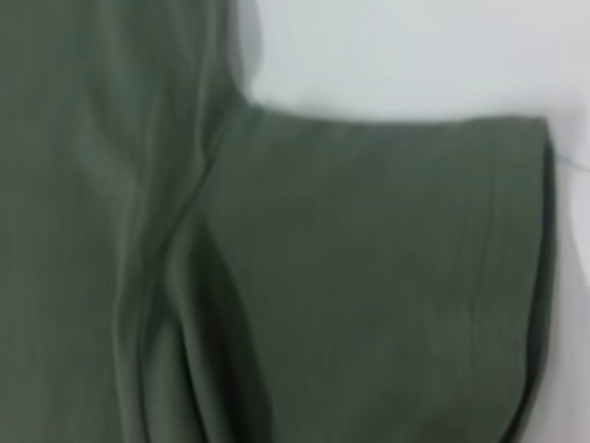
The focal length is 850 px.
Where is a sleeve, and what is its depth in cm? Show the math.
Location: (343, 370)
Edges: (168, 330), (544, 345)
Apparent size = √((544 - 168)² + (345 - 330)²) = 376 px
Real size ≈ 10.5 cm
Distance = focal length × real size / apparent size = 850 × 10.5 / 376 = 23.7 cm
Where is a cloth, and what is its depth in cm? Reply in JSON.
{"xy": [67, 302], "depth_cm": 29.4}
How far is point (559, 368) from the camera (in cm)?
20.5
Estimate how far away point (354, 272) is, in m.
0.238
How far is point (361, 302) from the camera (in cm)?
23.5
